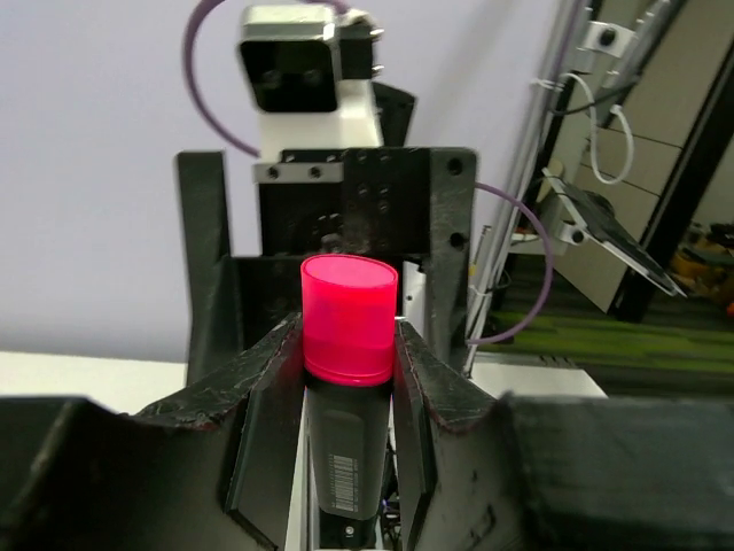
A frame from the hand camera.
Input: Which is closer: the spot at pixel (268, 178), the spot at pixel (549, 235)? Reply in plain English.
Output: Should be the spot at pixel (268, 178).
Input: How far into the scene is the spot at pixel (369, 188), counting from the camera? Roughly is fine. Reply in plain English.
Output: The camera is 210 mm from the spot at pixel (369, 188).
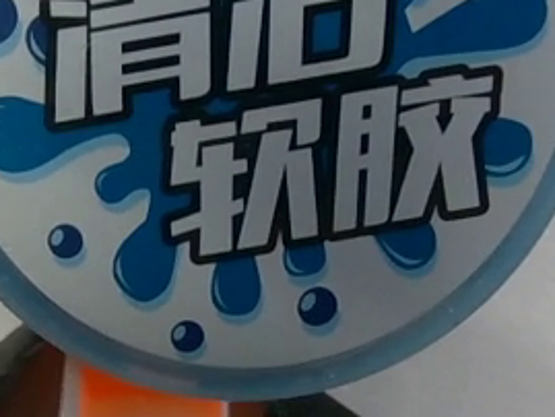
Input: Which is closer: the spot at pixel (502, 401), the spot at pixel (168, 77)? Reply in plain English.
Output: Should be the spot at pixel (168, 77).
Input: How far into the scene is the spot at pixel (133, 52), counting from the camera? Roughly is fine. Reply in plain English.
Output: The camera is 71 mm from the spot at pixel (133, 52).
